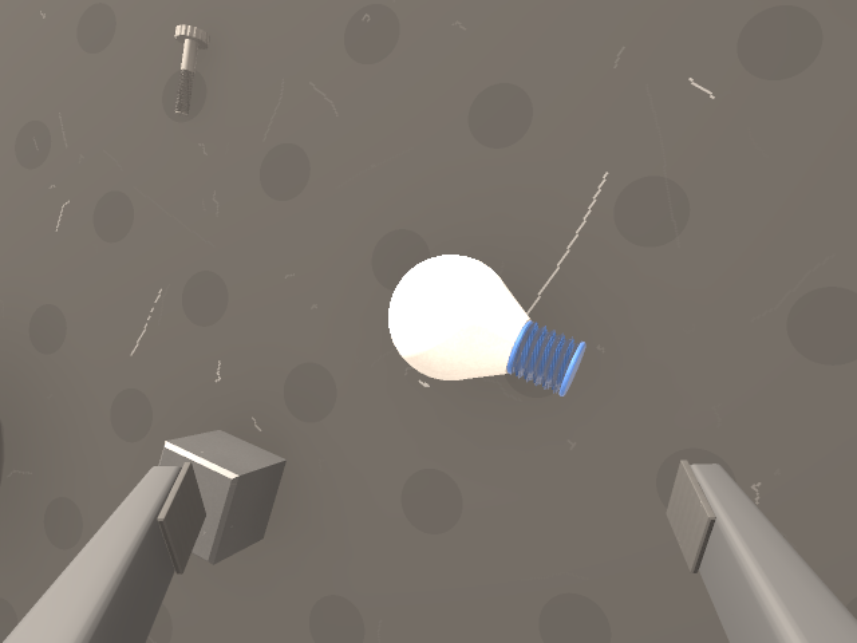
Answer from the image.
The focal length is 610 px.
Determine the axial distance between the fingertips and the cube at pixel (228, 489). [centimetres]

4.6

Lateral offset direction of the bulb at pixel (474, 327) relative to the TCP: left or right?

right

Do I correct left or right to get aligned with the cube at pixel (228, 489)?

left

